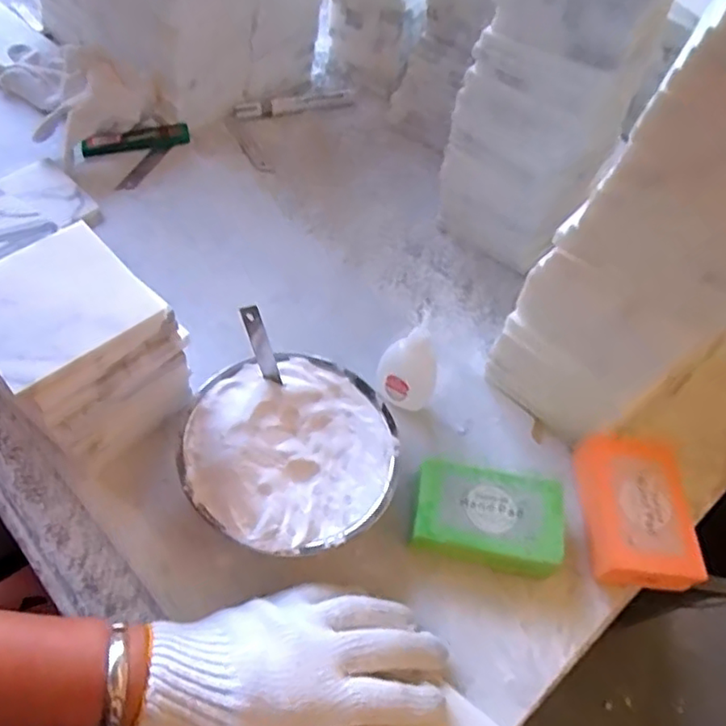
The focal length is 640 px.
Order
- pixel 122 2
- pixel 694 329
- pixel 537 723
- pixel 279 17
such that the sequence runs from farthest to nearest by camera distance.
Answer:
pixel 537 723, pixel 279 17, pixel 122 2, pixel 694 329

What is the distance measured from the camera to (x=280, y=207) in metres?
0.65

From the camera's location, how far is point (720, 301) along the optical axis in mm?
389

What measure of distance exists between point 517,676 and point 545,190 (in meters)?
0.37

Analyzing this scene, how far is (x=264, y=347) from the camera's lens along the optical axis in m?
0.49

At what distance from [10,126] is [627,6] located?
0.62 meters

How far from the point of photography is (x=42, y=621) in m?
0.32

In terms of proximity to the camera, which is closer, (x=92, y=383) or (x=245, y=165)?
(x=92, y=383)

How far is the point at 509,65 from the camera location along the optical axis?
0.53 meters

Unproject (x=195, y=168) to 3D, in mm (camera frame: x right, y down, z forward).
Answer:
(-184, -209, 672)

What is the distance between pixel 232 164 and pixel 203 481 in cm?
40.6

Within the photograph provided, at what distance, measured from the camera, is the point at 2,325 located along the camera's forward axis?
13.95 inches

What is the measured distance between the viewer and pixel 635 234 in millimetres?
383

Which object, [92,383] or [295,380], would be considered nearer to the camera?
[92,383]

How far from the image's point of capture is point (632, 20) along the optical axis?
474 mm

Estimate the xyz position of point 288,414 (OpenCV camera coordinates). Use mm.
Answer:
(-57, 38, 457)

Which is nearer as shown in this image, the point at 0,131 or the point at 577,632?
the point at 577,632

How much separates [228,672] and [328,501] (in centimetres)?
12.6

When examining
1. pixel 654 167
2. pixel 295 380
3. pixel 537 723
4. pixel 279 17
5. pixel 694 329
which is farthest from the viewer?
pixel 537 723

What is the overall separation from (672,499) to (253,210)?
43.2 centimetres

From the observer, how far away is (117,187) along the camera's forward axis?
627mm

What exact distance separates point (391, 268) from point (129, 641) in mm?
397

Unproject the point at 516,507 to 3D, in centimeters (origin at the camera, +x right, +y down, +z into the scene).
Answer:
(9.6, 9.6, 44.6)
